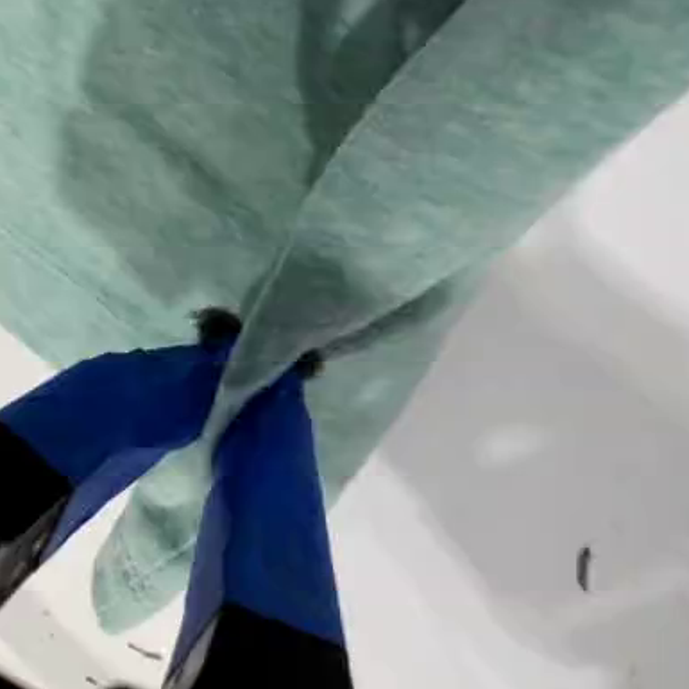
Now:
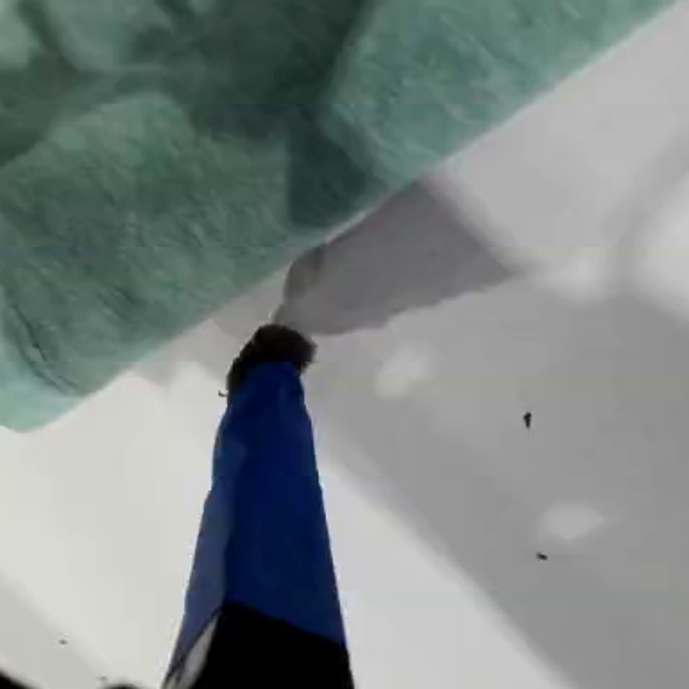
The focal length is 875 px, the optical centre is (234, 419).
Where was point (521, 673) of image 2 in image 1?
[364, 570]
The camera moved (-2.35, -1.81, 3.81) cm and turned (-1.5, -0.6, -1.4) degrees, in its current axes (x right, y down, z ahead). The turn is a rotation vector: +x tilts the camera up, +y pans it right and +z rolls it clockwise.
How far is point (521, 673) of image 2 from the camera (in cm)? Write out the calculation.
Match in image 1: (364, 570)
Lens distortion: small
Without the rotation = (364, 570) rotated by (1.5, 0.6, 1.4) degrees = (369, 550)
Disparity in x = 369 - 521 = -152 px
Pixels from centre = 369 - 234 = 135 px
Depth = (focal length × move right - pixels from centre × move ahead) / disparity = (875 × (-2.35) - 135 × 3.81) / (-152) = (-2056.25 - 514.35) / (-152) = -2570.6 / (-152) = 16.9 cm
